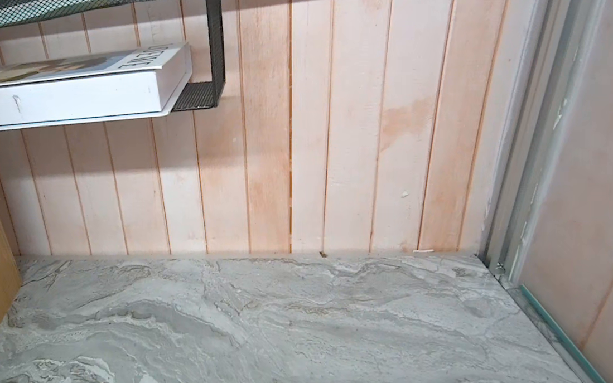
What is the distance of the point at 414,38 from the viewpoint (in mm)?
509

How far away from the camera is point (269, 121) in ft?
1.724

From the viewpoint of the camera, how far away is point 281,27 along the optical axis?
48.2cm

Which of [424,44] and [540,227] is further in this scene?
[540,227]

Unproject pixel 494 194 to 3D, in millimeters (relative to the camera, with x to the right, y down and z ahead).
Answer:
(234, 3, 595)

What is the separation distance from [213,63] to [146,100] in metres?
0.076

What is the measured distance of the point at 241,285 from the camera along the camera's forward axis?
52.4cm

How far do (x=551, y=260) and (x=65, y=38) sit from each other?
0.673 metres

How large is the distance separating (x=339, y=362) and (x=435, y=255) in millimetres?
248

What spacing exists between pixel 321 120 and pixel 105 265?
0.388 m

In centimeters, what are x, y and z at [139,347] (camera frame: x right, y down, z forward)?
(-19.8, 17.5, 41.1)

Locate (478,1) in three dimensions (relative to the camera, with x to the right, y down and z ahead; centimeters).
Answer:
(18.3, -20.1, 50.3)

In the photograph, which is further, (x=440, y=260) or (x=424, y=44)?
(x=440, y=260)

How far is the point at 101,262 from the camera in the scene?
0.538 metres

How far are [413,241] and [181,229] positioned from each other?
347 millimetres

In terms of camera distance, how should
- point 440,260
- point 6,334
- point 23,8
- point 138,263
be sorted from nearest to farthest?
point 23,8 → point 6,334 → point 138,263 → point 440,260

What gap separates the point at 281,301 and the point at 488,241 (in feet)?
1.000

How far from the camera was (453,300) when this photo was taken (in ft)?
1.758

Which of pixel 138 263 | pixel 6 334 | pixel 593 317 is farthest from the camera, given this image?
pixel 138 263

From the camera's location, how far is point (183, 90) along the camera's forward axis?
1.327ft

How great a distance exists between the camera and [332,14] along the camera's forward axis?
485mm

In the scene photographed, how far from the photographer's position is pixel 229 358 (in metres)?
0.416
